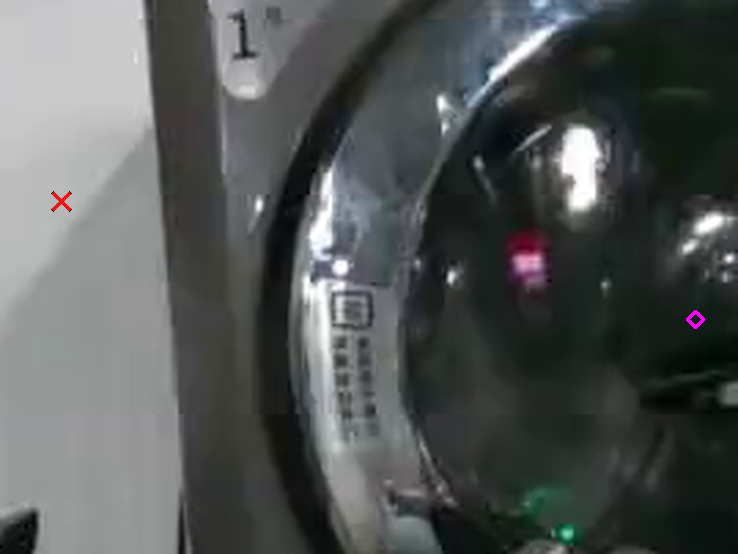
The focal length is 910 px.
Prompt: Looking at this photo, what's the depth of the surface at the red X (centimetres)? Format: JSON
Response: {"answer_cm": 125.1}

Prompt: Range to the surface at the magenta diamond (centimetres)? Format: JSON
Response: {"answer_cm": 68.0}

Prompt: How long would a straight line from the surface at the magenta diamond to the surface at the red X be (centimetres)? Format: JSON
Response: {"answer_cm": 88.5}

